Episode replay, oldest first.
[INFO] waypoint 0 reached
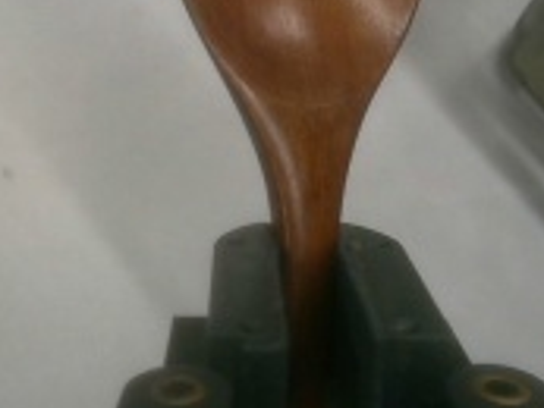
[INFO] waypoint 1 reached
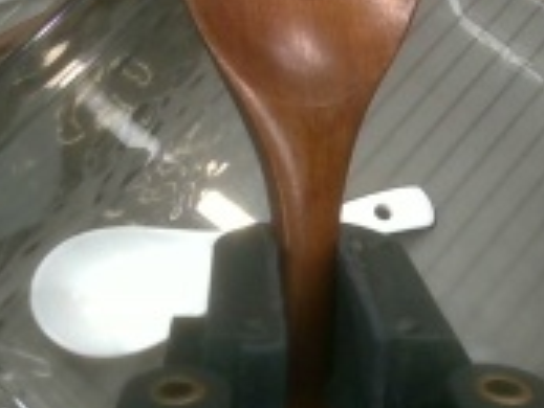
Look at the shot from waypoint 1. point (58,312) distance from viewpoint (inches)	8.1
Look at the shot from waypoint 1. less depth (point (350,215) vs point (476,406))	point (476,406)
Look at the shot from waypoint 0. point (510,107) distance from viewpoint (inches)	7.8
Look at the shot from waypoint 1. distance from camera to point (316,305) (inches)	3.6
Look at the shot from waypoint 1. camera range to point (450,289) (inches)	9.2
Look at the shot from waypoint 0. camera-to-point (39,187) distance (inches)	7.4
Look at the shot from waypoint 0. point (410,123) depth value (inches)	7.8
